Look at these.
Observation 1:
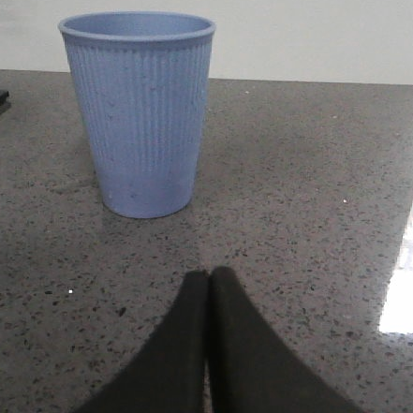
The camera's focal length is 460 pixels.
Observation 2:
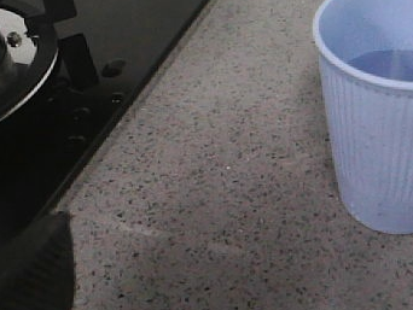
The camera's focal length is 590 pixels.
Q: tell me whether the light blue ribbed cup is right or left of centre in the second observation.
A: right
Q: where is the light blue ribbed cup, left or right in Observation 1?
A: left
